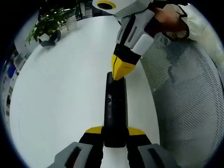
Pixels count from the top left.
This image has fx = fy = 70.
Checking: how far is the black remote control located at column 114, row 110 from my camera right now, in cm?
11.9 cm
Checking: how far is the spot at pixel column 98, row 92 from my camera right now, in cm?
15.5 cm
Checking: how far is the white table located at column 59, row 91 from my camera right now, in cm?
15.2 cm
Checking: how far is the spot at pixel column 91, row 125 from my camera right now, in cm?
12.5 cm
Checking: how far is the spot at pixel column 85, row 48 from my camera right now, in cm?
22.9 cm
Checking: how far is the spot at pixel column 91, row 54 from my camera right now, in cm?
21.0 cm
